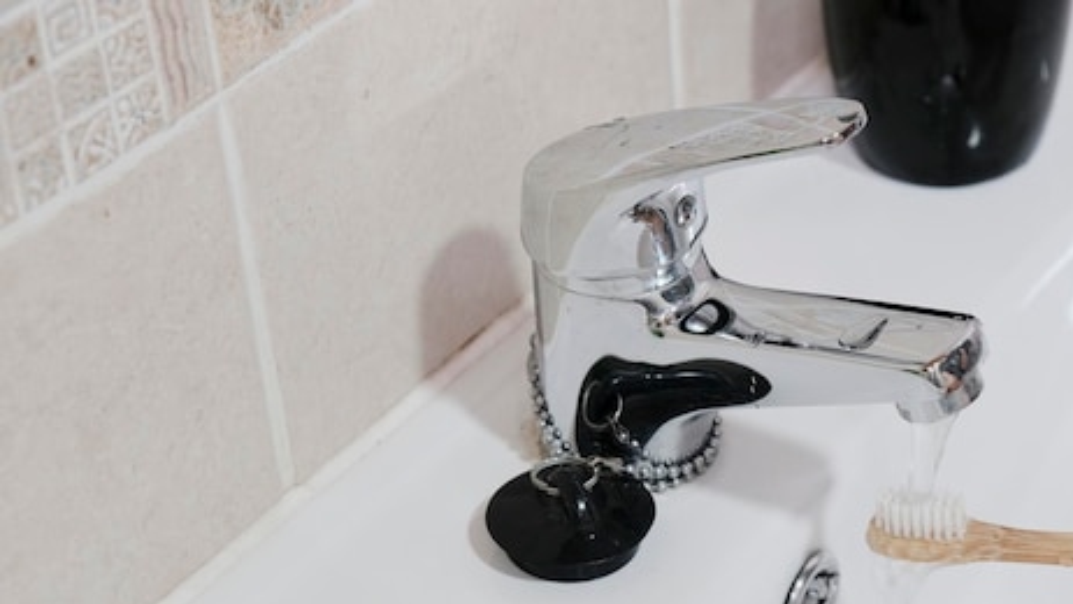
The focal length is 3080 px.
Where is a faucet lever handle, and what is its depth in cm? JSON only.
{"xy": [653, 166], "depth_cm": 78.8}
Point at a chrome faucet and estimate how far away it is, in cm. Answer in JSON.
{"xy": [693, 319], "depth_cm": 82.9}
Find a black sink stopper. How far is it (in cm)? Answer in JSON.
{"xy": [570, 519], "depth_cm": 84.2}
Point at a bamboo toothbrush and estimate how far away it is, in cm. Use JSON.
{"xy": [999, 542], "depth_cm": 82.0}
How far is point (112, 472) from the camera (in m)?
0.79
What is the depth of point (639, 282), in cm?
82.4
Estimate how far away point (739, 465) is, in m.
0.89
